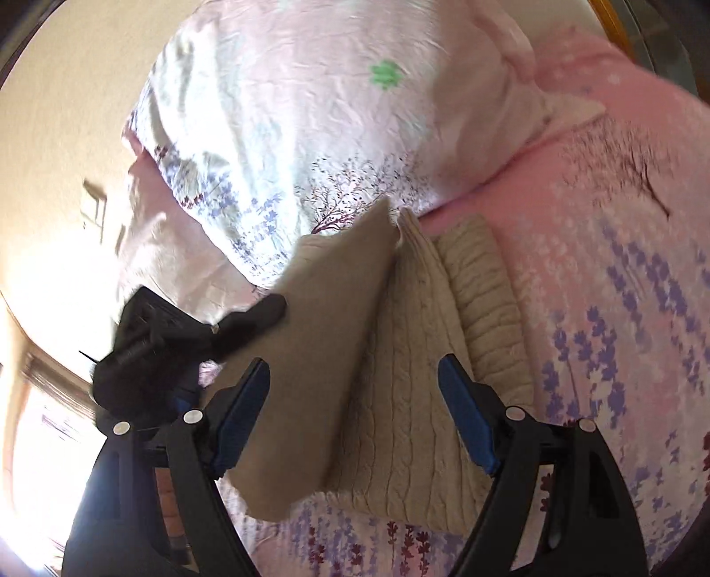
need distance the sweater near (337, 337) to the spot at (351, 174)
Approx. 136 mm.
Camera-to-sweater near (337, 337) range?
Approx. 148 mm.
Estimate how far from the lens the spot at (269, 83) is.
Approx. 169 mm.
Please report the distance between the lens and the spot at (315, 262).
Approx. 160 mm.
What's the depth of the spot at (459, 167) in this frame?
Approx. 190 mm.
Could you estimate how much farther the spot at (263, 284) is from the camera than the spot at (339, 187)?
Approx. 138 mm.
